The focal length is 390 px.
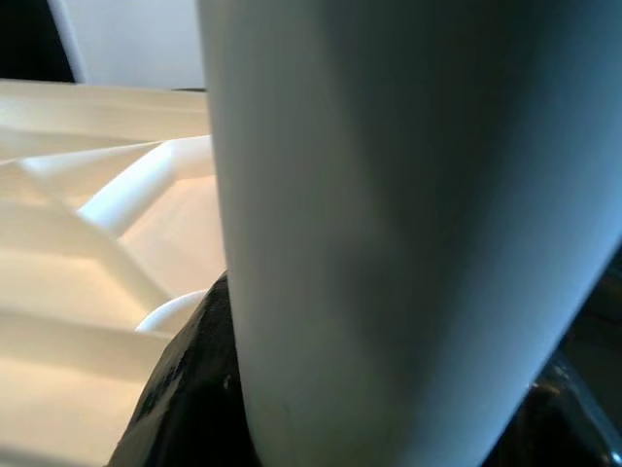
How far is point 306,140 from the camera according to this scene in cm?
4.3

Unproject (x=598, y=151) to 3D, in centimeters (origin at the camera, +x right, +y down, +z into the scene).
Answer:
(3.1, -0.8, 4.2)

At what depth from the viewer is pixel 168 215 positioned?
236 millimetres

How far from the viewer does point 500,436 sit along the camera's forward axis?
0.06m

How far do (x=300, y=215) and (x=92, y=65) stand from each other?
59.7cm

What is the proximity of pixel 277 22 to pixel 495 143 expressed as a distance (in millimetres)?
25

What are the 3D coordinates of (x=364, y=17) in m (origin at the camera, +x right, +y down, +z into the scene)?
(0.005, -0.020, 0.038)

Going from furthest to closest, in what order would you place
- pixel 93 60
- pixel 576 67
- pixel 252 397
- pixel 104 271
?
pixel 93 60, pixel 104 271, pixel 252 397, pixel 576 67

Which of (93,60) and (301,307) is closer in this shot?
(301,307)

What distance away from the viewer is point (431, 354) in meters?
0.05

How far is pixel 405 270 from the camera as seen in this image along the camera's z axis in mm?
47

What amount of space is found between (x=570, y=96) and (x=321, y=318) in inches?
1.48

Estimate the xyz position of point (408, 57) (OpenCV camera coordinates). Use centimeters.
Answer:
(1.0, -1.6, 3.8)

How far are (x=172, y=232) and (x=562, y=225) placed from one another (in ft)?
0.67

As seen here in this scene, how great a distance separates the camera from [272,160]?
0.145 ft

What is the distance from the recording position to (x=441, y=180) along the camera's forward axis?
42 mm

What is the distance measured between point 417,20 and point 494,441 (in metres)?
0.06

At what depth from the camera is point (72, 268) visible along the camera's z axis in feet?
0.59

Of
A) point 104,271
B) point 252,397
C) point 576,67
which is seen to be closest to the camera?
point 576,67

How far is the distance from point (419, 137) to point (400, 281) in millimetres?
17

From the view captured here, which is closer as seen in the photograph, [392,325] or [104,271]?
[392,325]

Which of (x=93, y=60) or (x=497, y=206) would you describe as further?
(x=93, y=60)

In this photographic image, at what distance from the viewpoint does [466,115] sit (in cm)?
3.9
